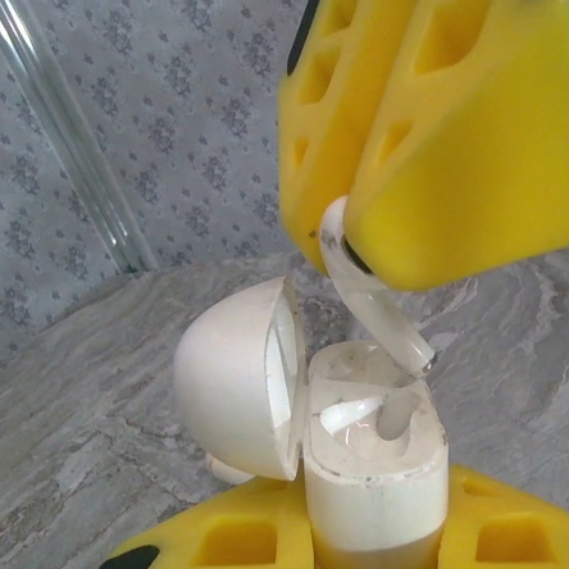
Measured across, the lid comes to 2 cm.
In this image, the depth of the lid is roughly 6 cm.
